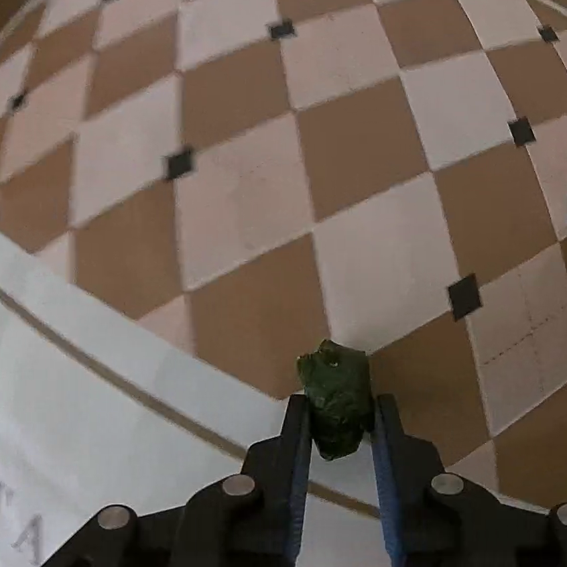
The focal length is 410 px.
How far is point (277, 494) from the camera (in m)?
0.077
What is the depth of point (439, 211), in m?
0.150
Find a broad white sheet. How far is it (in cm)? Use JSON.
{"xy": [1, 401], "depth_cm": 12.9}
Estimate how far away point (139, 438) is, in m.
0.131
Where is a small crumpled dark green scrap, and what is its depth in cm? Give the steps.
Position in the image: (336, 394)
Edges: (327, 340), (352, 454)
Span in pixels = √((352 − 327)² + (454 − 340)²) = 117 px
Real span ≈ 3.7 cm
Depth = focal length × real span ÷ span in pixels = 410 × 3.7 ÷ 117 = 13.0 cm
